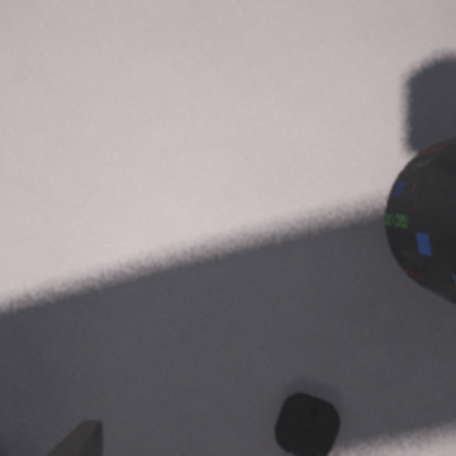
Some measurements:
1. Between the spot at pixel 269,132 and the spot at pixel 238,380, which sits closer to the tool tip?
the spot at pixel 238,380
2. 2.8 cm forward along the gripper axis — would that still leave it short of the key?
yep
